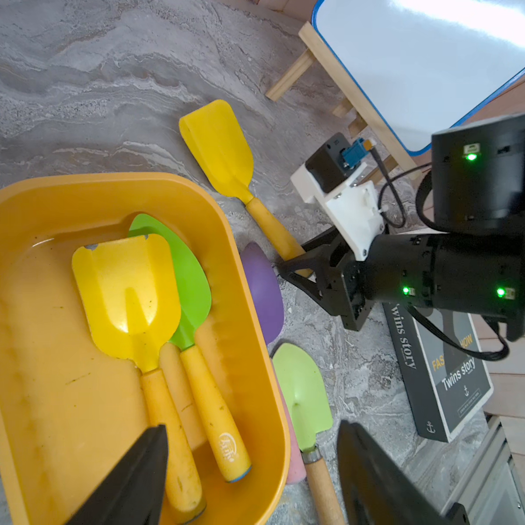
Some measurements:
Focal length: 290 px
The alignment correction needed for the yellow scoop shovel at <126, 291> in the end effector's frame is 3.8 inches left and 1.1 inches down.
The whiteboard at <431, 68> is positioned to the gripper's right.
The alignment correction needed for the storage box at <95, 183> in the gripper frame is 4.0 inches left and 1.9 inches up.
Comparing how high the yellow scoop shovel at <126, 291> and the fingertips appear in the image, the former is higher.
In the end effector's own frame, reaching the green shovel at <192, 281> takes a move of 2.0 inches left, 1.5 inches down and 6.3 inches forward.
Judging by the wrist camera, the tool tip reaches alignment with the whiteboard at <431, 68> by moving up.
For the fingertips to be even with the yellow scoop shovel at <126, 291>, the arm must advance 5.1 inches.
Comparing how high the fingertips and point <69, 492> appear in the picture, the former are higher.
